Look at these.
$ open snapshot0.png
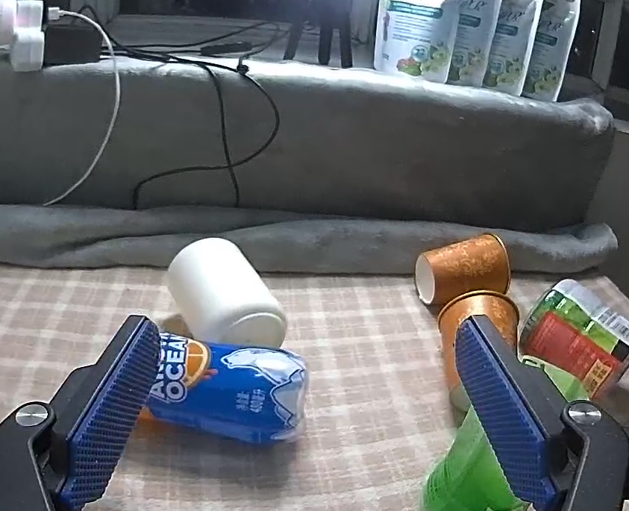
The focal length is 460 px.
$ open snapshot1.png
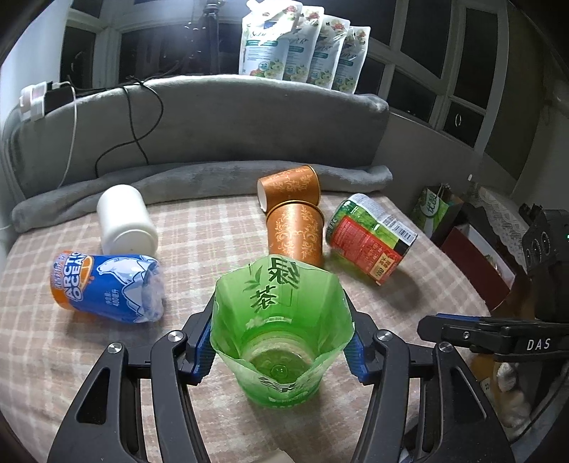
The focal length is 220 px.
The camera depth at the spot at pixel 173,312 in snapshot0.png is forty centimetres.
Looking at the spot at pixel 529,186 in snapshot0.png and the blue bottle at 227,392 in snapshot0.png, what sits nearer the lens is the blue bottle at 227,392 in snapshot0.png.
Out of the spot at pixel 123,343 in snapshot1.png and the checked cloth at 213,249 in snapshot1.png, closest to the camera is the spot at pixel 123,343 in snapshot1.png.
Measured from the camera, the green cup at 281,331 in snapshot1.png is twelve centimetres away.
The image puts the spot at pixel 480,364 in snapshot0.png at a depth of ten centimetres.
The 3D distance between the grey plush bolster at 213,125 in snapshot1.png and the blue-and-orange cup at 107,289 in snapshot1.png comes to twenty-nine centimetres.
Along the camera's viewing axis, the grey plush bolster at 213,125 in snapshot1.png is thirty-two centimetres out.
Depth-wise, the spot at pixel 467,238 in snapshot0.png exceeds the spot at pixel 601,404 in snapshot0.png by sixteen centimetres.
